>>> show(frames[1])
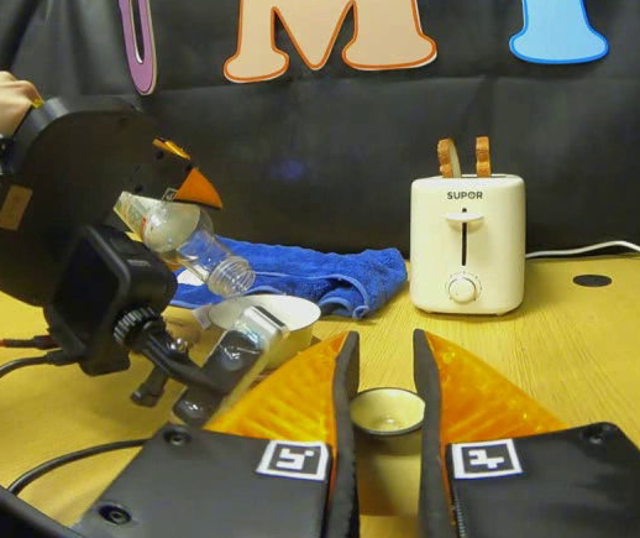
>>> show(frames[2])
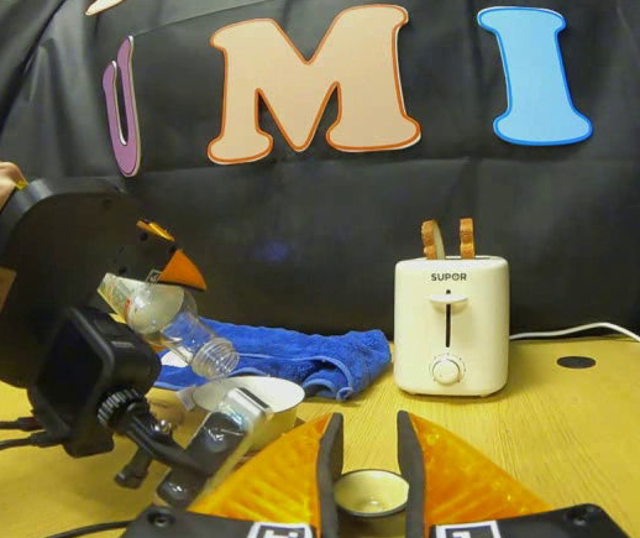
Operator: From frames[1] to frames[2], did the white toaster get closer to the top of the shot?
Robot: No.
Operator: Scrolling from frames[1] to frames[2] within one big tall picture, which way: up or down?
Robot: Up.
